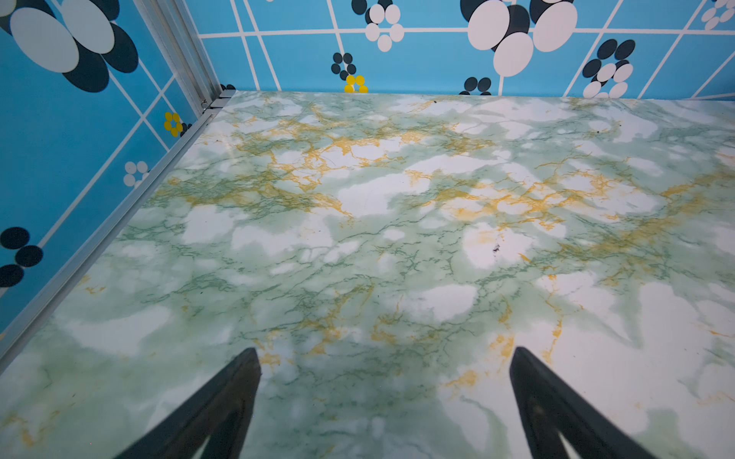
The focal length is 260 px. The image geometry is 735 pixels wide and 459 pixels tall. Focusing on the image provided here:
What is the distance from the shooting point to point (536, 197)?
0.808ft

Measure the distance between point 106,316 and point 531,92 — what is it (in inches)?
22.00

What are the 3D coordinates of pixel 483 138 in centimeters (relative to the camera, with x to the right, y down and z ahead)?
(12.5, -8.8, 31.1)

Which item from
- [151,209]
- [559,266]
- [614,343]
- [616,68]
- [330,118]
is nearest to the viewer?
[614,343]

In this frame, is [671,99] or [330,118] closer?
[330,118]

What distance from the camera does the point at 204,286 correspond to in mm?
187

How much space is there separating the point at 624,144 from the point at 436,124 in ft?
0.726

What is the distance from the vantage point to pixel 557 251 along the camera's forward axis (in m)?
0.208

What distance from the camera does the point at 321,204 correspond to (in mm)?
240

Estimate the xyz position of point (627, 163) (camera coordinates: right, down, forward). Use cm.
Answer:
(27.2, -5.3, 28.2)

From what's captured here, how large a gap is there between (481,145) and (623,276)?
0.571ft

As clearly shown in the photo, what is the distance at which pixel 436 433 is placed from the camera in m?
0.137

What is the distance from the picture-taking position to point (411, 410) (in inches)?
5.63

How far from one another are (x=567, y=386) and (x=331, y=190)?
21.7 centimetres

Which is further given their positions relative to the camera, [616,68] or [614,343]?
[616,68]

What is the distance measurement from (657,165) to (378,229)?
0.318 meters

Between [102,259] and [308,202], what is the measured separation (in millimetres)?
164

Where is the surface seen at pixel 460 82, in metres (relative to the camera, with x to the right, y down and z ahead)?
(0.129, -0.201, 0.413)

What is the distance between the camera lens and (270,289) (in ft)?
0.611

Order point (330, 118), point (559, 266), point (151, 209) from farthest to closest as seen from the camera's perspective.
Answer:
point (330, 118)
point (151, 209)
point (559, 266)

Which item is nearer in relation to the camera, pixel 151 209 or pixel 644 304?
pixel 644 304

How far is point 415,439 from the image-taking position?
5.33 inches

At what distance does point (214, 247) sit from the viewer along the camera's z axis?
0.209m
